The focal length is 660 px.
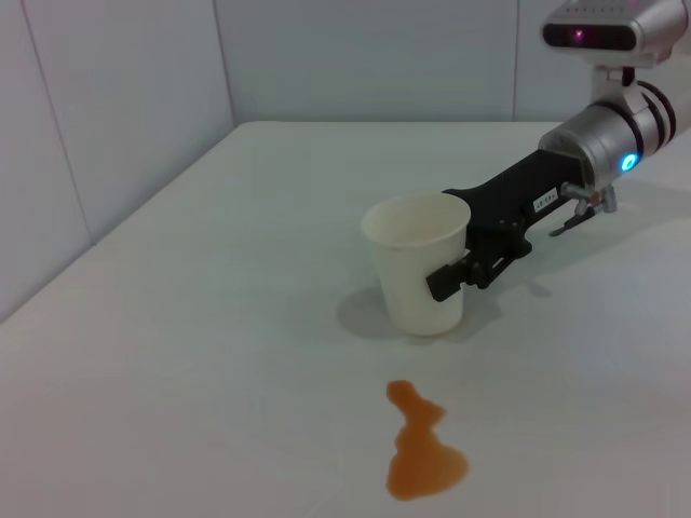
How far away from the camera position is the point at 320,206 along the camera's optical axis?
66.9cm

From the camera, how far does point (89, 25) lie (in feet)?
1.997

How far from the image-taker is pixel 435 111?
88.4 centimetres

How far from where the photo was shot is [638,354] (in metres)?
0.434

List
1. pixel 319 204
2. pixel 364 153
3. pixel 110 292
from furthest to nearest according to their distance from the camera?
1. pixel 364 153
2. pixel 319 204
3. pixel 110 292

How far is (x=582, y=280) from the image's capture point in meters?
0.517

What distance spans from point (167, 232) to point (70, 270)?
0.316ft

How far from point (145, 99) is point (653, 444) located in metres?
0.580

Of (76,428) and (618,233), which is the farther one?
(618,233)

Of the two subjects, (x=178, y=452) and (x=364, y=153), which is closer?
(x=178, y=452)

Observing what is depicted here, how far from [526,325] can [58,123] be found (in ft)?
1.390

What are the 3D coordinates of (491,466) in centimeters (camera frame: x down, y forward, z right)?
(11.1, 35.7, 8.3)

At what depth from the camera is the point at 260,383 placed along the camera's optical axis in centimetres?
42.8

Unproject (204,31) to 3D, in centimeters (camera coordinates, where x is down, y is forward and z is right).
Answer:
(-29.1, 83.6, -16.9)

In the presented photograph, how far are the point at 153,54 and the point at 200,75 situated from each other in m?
0.110

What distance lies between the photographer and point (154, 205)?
0.696 m

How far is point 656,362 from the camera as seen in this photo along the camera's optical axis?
42.6 centimetres

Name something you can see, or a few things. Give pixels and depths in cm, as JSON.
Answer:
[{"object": "white cup", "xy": [420, 262], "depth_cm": 42.9}, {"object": "table", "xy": [163, 325], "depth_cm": 49.5}]
